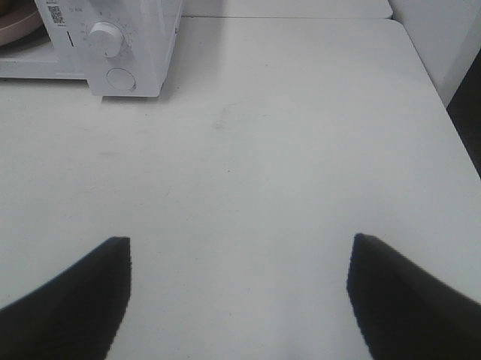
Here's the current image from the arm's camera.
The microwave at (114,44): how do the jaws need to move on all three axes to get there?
0.139 m to the left, 0.047 m up, 0.365 m forward.

